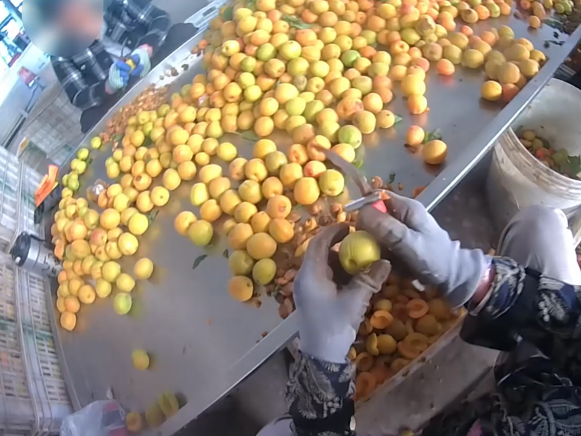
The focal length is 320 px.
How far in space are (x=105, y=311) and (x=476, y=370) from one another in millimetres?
942

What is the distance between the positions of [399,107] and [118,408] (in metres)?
0.853

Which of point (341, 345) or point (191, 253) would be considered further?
point (191, 253)

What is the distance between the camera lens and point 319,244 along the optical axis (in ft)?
1.031

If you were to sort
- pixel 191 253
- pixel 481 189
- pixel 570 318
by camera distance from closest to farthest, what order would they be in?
1. pixel 570 318
2. pixel 191 253
3. pixel 481 189

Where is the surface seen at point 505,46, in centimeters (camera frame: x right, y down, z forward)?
(49.2, -42.3, 54.7)

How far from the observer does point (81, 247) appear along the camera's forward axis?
671 mm

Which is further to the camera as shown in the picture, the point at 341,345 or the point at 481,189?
the point at 481,189

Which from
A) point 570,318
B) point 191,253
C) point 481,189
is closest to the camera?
point 570,318

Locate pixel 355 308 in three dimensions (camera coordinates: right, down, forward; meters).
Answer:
(0.059, 0.083, 0.281)

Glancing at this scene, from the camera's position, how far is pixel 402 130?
0.582m

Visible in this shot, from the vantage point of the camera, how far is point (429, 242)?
274 mm

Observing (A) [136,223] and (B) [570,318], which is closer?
(B) [570,318]

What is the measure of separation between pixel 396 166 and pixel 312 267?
33.5 cm

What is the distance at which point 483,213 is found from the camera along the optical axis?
2.787 ft

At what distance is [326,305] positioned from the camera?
284 mm

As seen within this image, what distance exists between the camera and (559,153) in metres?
0.641

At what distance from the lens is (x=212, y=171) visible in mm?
634

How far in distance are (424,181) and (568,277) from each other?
11.50 inches

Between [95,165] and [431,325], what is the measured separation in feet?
3.720

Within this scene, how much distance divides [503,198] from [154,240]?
83.4 cm

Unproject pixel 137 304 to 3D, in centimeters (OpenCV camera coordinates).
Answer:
(-33.3, 17.8, 61.3)

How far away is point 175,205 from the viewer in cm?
71.8
